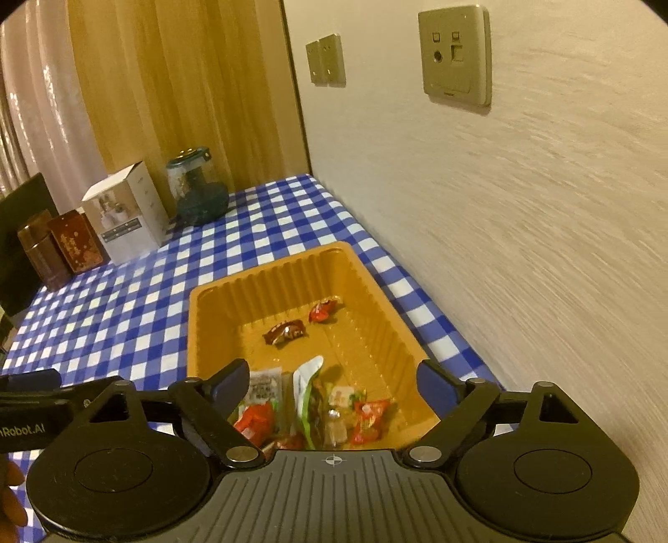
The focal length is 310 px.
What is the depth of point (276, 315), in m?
0.42
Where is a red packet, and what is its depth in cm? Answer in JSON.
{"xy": [254, 422], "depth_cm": 23.2}
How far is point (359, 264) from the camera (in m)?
0.37
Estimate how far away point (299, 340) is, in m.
0.38
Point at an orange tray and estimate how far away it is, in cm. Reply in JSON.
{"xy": [217, 334], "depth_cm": 36.5}
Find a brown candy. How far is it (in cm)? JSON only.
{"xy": [286, 332], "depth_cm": 37.6}
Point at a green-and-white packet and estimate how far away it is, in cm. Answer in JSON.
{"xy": [307, 389], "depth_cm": 29.2}
